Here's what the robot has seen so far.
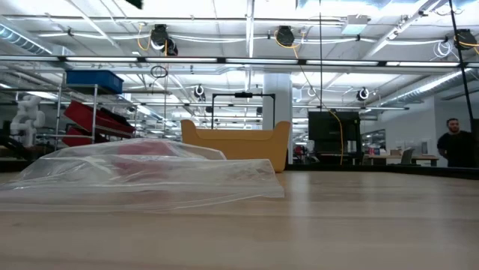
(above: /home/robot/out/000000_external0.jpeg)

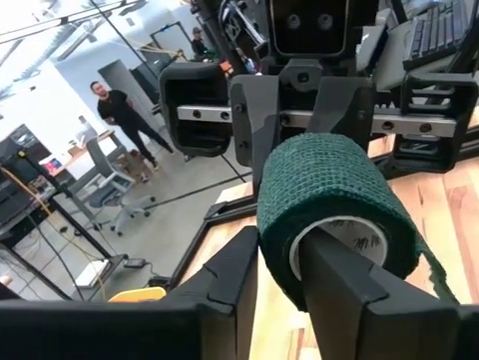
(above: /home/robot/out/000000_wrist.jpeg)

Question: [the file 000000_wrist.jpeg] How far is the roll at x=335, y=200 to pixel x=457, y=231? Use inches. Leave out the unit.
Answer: 19

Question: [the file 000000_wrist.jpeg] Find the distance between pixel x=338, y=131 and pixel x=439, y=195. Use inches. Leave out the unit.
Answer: 19

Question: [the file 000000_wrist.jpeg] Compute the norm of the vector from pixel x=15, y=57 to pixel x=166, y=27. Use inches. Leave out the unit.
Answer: 73

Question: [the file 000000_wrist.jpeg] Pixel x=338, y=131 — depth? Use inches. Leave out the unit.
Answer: 7

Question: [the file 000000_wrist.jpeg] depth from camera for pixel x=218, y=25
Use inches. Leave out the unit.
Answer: 42

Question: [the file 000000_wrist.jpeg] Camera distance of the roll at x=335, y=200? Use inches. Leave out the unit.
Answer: 4

